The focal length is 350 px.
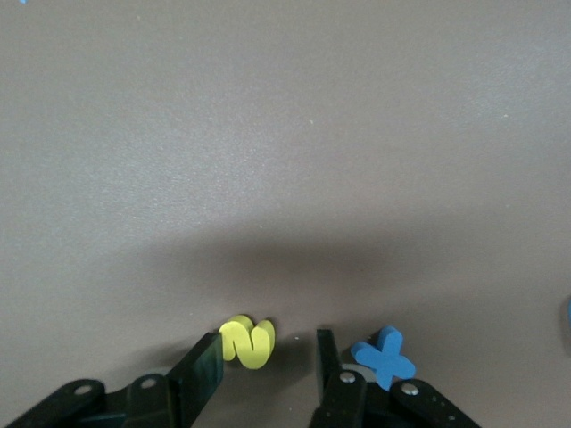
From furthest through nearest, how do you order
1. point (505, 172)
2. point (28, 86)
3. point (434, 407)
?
point (505, 172), point (28, 86), point (434, 407)

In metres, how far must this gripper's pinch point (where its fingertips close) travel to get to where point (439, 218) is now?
0.105

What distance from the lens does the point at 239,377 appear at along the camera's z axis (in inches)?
6.30

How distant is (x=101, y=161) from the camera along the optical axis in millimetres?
153

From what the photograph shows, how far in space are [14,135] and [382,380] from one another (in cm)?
19.8

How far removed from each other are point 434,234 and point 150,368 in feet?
0.485

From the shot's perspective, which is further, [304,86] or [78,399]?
[304,86]

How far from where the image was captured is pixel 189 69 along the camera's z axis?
0.515ft

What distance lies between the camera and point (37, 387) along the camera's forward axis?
151mm

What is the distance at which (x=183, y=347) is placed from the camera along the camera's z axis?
0.515 feet

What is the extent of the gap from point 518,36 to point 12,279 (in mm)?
266

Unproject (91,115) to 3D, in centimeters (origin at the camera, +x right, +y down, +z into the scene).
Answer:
(-8.8, -4.6, 15.3)

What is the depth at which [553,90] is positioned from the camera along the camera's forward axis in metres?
0.175

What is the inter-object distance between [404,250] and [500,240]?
51 mm

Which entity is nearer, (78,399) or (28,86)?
(78,399)

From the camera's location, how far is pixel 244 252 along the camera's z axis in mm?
160

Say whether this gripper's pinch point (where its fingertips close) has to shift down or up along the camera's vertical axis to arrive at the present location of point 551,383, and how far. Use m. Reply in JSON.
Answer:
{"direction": "down", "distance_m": 0.023}

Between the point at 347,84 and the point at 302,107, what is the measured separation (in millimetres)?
25

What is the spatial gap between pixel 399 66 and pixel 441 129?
0.037 metres

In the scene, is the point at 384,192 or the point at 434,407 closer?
the point at 434,407

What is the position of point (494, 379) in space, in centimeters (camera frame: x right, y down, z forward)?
(10.4, 8.2, 17.3)

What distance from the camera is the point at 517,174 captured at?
0.569ft

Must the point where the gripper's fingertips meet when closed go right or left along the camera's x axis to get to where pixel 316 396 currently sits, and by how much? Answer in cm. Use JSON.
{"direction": "right", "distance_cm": 2.4}

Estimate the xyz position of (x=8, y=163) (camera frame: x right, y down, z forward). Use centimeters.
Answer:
(-12.2, -2.4, 14.9)

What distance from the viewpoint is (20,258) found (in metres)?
0.150

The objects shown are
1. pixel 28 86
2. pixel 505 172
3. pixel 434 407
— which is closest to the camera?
pixel 434 407

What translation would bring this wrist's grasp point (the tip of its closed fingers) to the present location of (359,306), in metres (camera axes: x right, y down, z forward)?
(0.044, -0.020, 0.001)
